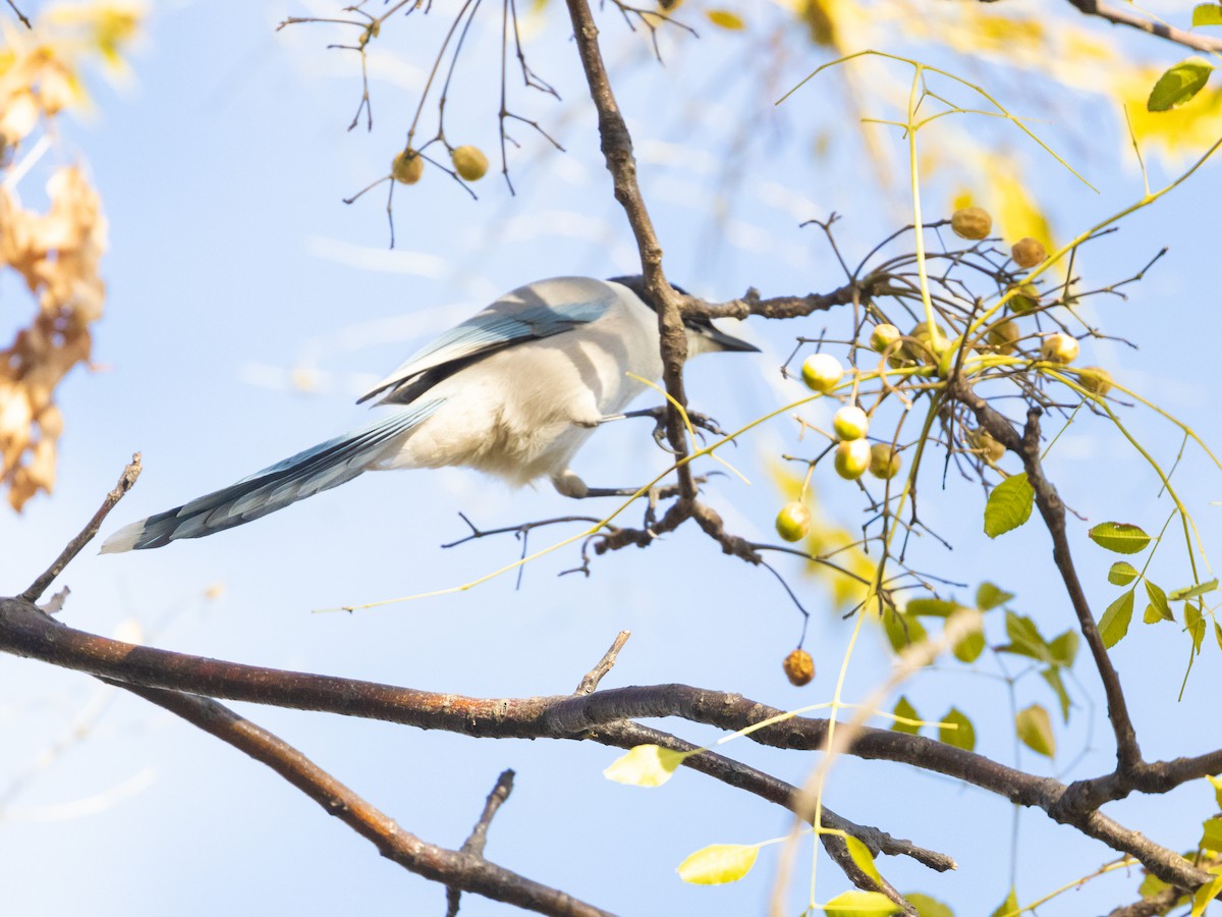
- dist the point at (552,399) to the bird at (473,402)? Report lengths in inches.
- Best guess: 1.5 in.
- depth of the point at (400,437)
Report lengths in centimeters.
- Depth: 83.5 cm.
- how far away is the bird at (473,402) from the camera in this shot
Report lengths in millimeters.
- It's 862 mm away.
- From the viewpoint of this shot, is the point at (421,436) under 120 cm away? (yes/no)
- yes
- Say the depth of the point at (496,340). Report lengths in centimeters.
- 88.1 cm from the camera.
